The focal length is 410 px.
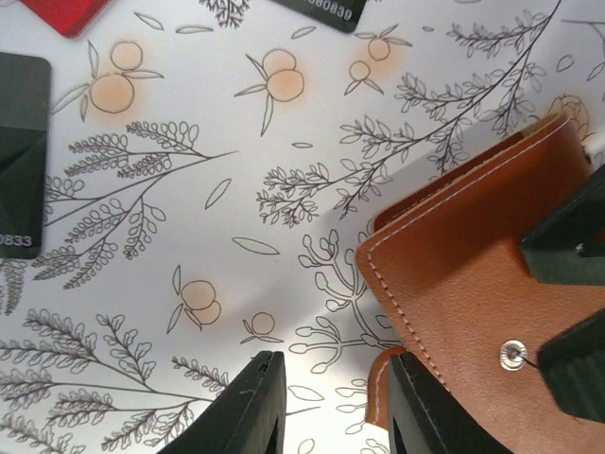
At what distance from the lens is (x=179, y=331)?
0.121 metres

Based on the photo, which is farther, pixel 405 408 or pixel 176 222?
pixel 176 222

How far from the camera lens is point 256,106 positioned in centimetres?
11.9

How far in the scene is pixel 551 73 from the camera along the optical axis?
0.415 ft

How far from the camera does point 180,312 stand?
12.0cm

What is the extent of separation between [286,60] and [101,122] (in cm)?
5.4

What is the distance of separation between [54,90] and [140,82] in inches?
0.87

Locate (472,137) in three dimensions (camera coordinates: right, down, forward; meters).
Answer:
(0.054, -0.028, 0.125)

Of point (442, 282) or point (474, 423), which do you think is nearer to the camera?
point (474, 423)

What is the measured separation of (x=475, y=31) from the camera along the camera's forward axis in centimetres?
12.3

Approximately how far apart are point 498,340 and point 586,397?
40 millimetres

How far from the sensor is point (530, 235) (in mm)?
108

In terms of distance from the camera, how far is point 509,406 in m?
0.114

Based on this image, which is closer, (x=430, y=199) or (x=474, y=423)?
(x=474, y=423)

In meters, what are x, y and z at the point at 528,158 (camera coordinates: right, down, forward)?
(0.066, -0.020, 0.114)

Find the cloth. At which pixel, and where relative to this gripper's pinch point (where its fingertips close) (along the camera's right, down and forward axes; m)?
(212,189), offset (-0.034, -0.045, 0.024)

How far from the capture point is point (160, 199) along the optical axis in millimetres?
118

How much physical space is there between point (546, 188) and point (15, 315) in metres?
0.154
